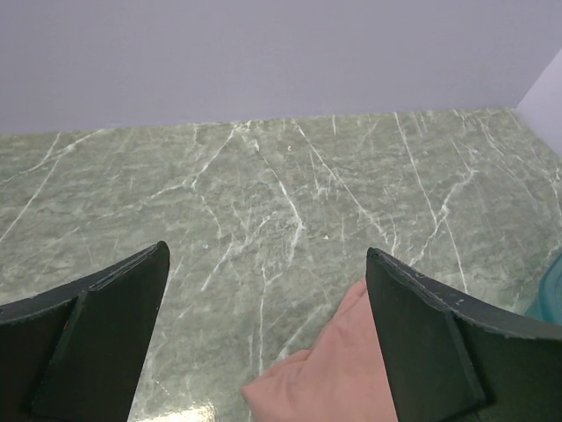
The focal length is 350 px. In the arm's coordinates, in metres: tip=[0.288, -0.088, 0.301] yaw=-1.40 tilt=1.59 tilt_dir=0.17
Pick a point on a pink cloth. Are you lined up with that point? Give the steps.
Pink cloth: at (335, 381)
Going straight down, the gripper lands at: (236, 402)
Offset right in the picture ≈ 0.100 m
Offset up in the picture ≈ 0.014 m
Picture right, in the arm's axes = (cos(yaw), sin(yaw)) = (cos(-1.40), sin(-1.40)) = (0.170, -0.985)
Picture up, in the arm's axes = (-sin(yaw), cos(yaw)) = (0.985, 0.170)
Move = offset right × picture right + offset up × picture up = 0.100 × (0.170, -0.985) + 0.014 × (0.985, 0.170) = (0.031, -0.096) m
Target = tip + move = (0.288, -0.088) + (0.031, -0.096) = (0.319, -0.184) m
Distance to move = √(0.031² + (-0.096)²) = 0.101 m
Lined up (within 0.02 m)? 0.101 ≥ 0.02, so no
